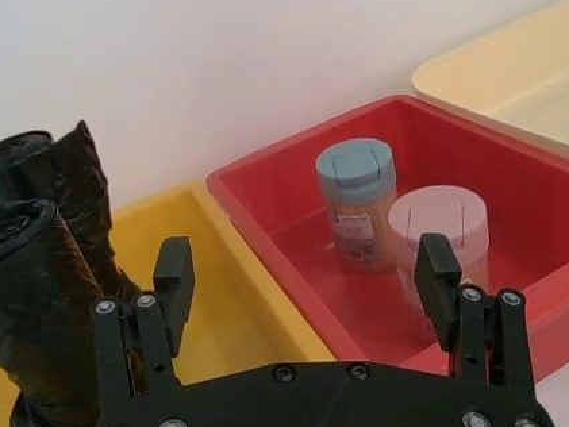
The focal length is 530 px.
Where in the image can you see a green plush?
can't see any green plush
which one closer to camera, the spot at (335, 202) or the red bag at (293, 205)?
not in the image
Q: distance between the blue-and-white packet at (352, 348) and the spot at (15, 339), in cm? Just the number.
not in frame
Find a blue-lidded jar and give the pixel.
(354, 203)
